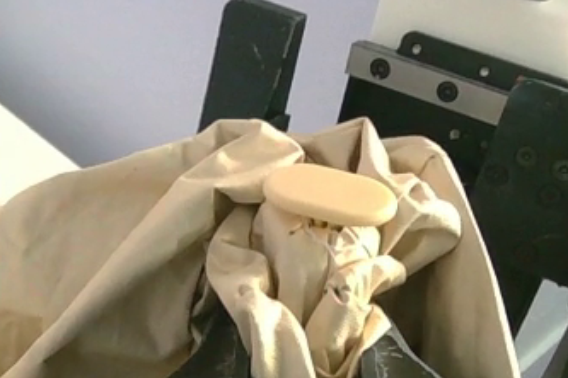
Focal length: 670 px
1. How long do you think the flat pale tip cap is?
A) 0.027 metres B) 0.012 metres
A
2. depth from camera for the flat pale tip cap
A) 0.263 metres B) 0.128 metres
B
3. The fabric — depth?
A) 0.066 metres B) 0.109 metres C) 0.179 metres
B
